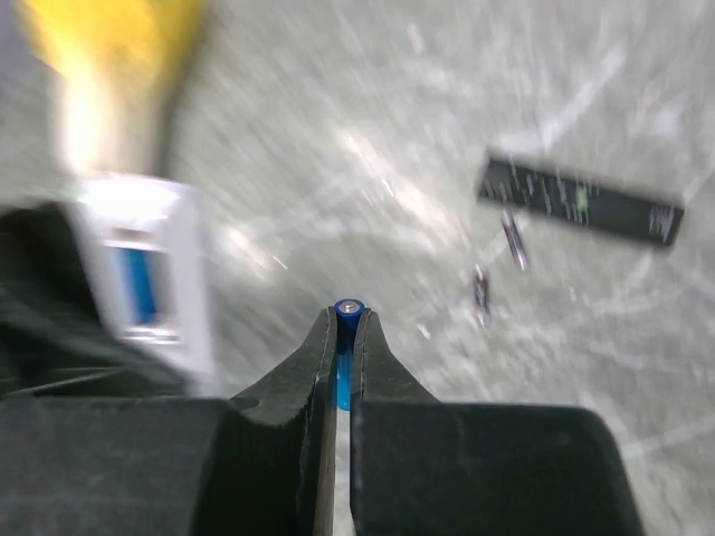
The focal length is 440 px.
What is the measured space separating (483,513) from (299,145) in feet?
1.348

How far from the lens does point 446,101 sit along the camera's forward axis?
1.268ft

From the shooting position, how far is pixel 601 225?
0.340 m

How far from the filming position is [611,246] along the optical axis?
34.9 cm

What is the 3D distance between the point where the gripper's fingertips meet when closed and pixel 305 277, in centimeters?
25.7

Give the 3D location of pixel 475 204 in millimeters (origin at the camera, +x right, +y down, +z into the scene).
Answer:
(93, -52, 374)

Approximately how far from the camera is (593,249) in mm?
352

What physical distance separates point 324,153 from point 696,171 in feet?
1.005

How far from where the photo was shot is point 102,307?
0.720 feet

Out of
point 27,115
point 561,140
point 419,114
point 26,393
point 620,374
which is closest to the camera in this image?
point 26,393

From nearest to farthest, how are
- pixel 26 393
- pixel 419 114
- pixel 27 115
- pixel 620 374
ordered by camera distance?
1. pixel 26 393
2. pixel 620 374
3. pixel 419 114
4. pixel 27 115

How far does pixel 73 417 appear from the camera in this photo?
0.033m

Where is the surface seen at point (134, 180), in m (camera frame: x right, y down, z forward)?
(-0.101, -0.037, 0.190)

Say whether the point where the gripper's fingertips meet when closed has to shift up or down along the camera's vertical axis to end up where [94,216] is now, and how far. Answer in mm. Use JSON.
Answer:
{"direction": "up", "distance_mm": 39}

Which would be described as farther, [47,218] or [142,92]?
[142,92]

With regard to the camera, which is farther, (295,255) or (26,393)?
(295,255)

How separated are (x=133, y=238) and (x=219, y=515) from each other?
180mm

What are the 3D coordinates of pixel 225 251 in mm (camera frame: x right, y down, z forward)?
(-135, -13, 420)

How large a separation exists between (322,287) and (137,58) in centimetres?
25.8

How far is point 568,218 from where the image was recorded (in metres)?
0.346

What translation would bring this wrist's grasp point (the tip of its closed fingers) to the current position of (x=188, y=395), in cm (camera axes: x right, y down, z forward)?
(-8.8, 5.0, 8.2)

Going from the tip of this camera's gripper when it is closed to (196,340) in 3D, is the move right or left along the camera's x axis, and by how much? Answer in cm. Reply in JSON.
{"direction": "left", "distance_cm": 8.2}

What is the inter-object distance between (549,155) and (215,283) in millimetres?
321

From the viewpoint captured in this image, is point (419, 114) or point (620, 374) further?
point (419, 114)

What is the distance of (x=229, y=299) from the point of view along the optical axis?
1.363 feet

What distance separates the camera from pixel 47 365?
215mm
